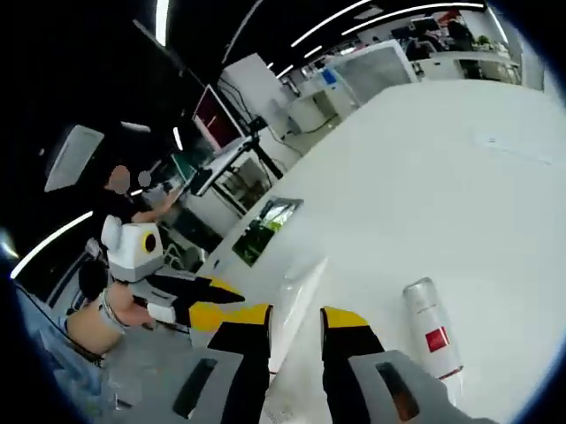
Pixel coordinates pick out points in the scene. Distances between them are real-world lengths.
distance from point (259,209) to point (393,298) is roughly 14.3 in
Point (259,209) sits 17.7 in from the camera.
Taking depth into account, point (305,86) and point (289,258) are 128.4 in apart.
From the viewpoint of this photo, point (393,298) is 5.8 in away.
